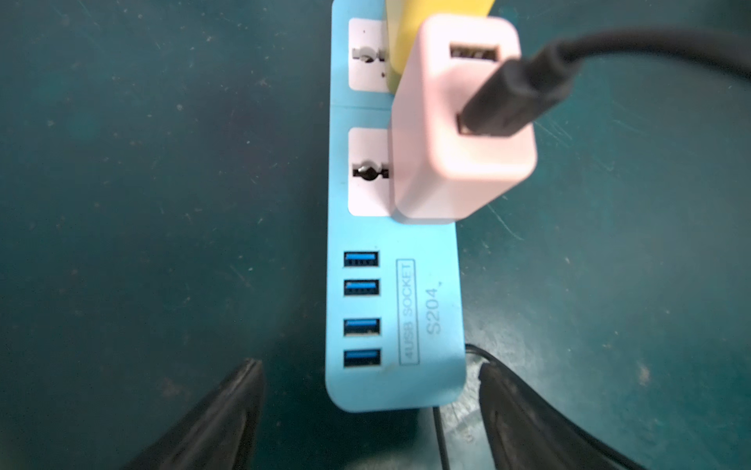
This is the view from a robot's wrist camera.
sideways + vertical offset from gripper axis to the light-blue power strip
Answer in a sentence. Move 7 millimetres to the right and 21 millimetres up to align with the light-blue power strip.
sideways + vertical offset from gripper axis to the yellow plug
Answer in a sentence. Move 10 millimetres to the right and 104 millimetres up to align with the yellow plug.
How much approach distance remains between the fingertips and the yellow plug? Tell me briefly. About 41 millimetres along the axis.
